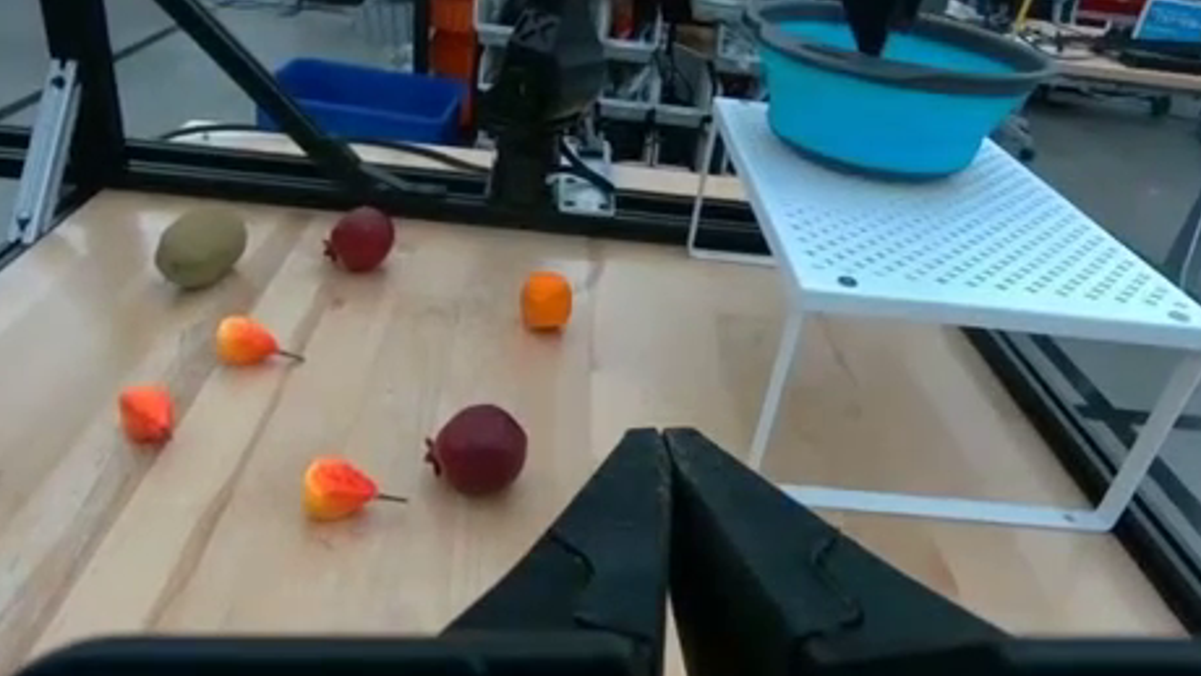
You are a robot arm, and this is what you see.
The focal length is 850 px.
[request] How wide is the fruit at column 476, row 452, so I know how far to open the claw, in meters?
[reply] 0.043
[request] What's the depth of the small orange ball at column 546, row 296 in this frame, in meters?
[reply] 0.588
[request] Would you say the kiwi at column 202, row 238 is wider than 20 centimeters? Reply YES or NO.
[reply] NO
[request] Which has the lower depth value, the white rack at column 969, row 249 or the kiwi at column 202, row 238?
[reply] white rack
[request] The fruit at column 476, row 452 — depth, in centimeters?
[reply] 43.2
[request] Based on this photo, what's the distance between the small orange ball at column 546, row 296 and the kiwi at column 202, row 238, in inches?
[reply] 9.6
